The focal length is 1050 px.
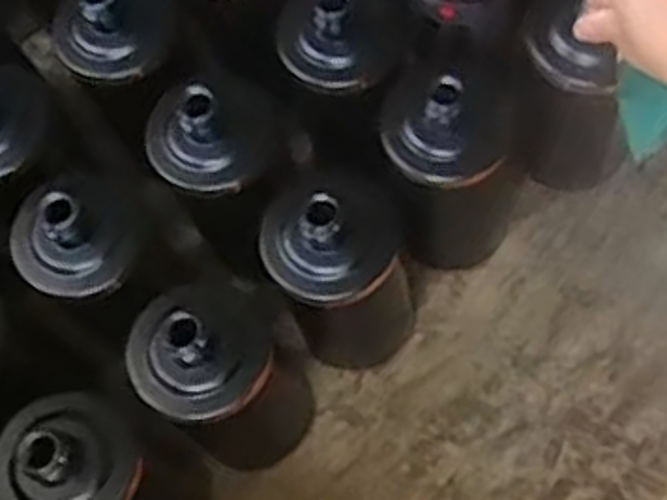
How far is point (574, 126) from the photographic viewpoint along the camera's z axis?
76.0 cm

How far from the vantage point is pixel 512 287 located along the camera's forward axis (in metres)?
0.786

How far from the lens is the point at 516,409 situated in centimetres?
75.0

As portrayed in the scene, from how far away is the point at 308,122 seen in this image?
0.798 meters

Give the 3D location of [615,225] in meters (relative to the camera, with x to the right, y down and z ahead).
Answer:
(0.217, -0.019, 0.790)

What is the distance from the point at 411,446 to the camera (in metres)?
0.748

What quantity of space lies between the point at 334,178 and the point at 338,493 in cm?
23.0

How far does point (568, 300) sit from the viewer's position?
2.532 feet

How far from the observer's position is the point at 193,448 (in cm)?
74.4

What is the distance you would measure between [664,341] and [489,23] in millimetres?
263

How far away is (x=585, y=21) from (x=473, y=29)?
5.80 inches

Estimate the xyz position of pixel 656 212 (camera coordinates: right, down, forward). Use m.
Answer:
(0.248, -0.029, 0.786)

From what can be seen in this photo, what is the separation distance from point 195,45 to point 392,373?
0.919 ft

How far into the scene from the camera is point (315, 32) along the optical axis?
0.655 m

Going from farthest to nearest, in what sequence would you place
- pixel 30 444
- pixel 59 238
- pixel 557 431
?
pixel 557 431 > pixel 59 238 > pixel 30 444

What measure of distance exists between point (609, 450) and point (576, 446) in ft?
0.079

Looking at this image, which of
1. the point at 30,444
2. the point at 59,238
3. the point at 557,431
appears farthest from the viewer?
the point at 557,431

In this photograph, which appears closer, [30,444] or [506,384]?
[30,444]

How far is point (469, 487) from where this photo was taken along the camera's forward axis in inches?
28.80

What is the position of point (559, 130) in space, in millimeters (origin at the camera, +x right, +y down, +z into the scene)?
(167, -89, 764)

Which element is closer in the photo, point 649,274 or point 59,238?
point 59,238

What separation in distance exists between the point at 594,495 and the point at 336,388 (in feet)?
0.653

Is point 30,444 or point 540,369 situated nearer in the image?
point 30,444
